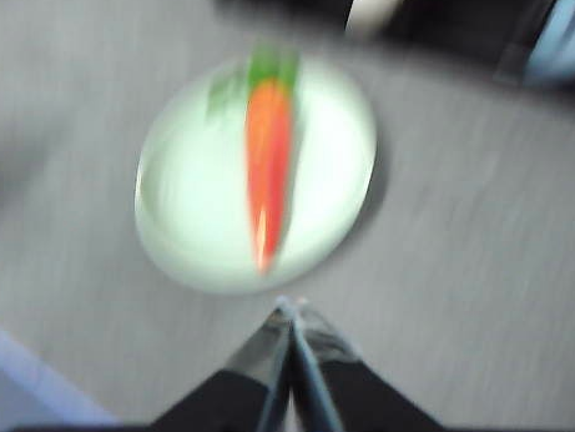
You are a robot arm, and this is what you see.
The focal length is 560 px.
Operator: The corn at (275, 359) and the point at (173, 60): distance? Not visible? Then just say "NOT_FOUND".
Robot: NOT_FOUND
Operator: Depth estimate for the plate at (197, 199), please. Not visible? Then just say "NOT_FOUND".
Robot: 48.1 cm
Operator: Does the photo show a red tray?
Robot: no
